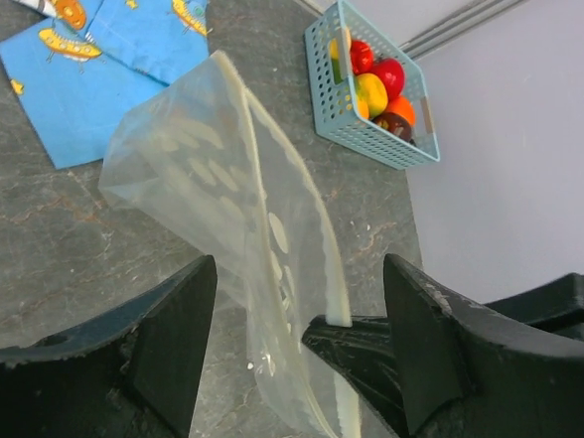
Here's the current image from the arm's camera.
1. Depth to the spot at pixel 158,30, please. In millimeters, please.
Its depth is about 409 millimeters.
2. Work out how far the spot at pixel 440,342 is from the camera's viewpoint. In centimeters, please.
8.7 centimeters.
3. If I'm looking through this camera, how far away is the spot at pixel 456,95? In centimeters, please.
Roughly 79.3 centimeters.
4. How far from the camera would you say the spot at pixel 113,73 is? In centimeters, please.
The depth is 36.5 centimeters.
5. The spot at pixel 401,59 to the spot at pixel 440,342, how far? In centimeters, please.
I get 75.0 centimeters.
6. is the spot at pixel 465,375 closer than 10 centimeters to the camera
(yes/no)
Yes
